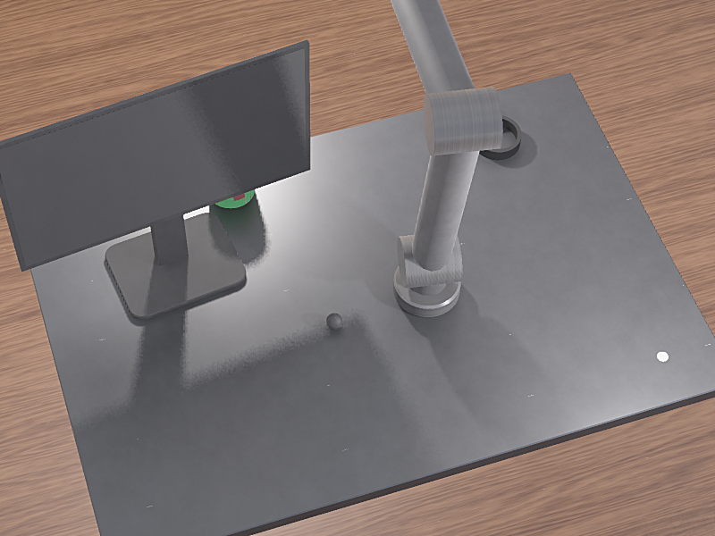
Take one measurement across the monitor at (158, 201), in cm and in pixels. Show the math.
Physical size ≈ 52.5 cm
Edge pixels: (15, 249), (309, 151)
Size in pixels = √((309 − 15)² + (249 − 151)²) = 310 px
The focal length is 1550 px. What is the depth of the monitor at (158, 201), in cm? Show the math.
Distance = focal length × physical size ÷ size in pixels = 1550 × 52.5 ÷ 310 = 262.5 cm
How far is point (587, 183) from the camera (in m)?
2.910
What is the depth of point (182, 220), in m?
2.697
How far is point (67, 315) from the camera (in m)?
2.722
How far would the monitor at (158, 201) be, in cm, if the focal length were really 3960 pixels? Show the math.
Distance = focal length × physical size ÷ size in pixels = 3960 × 52.5 ÷ 310 = 670.6 cm
